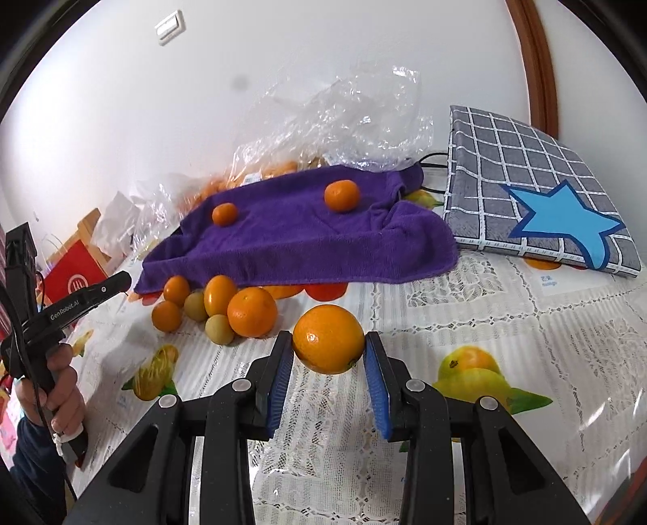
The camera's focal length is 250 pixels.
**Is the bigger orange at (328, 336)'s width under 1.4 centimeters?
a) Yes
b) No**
b) No

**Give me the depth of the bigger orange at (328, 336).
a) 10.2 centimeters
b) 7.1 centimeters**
a) 10.2 centimeters

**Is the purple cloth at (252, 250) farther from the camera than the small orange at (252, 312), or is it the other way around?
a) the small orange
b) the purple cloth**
b) the purple cloth

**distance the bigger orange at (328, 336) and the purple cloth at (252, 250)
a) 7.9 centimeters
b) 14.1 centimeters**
b) 14.1 centimeters

